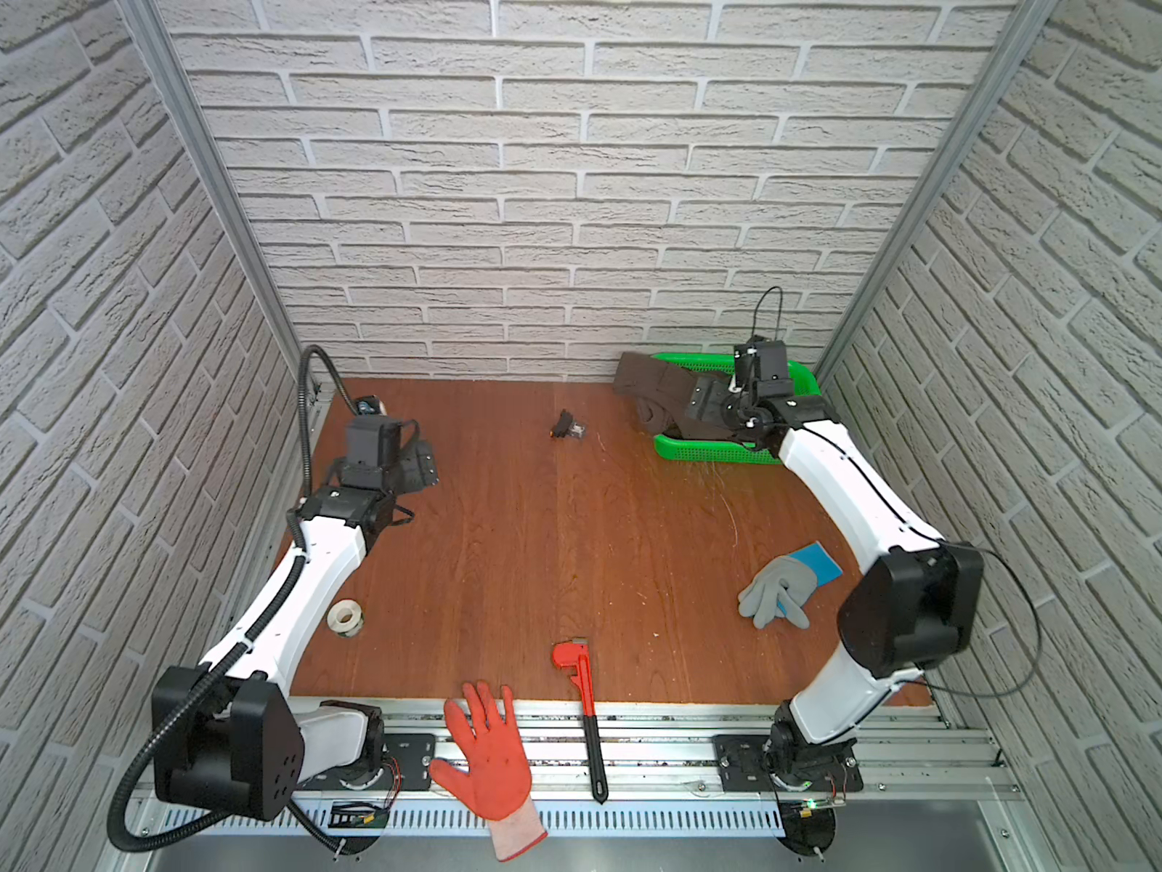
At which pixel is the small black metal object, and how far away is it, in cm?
(565, 426), 114.7 cm
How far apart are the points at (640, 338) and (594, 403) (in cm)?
18.0
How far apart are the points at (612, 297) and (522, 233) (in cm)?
23.3
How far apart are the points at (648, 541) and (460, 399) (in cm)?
53.9
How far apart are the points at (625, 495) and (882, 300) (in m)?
0.645
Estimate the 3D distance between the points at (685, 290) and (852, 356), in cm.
40.7
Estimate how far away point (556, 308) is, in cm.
112.6
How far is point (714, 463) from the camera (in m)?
1.118
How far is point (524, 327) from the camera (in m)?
1.160
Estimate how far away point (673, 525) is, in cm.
101.2
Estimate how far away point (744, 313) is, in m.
1.132
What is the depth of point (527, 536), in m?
0.996
